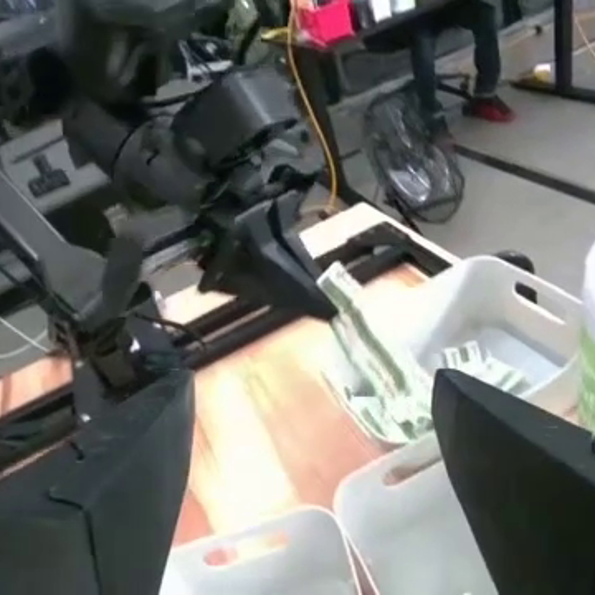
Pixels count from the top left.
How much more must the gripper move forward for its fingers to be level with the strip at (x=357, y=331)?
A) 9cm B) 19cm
B

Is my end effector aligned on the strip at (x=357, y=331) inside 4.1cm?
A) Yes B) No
B

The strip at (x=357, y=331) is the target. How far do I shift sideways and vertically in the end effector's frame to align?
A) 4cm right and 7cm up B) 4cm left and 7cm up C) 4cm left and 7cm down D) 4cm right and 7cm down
D

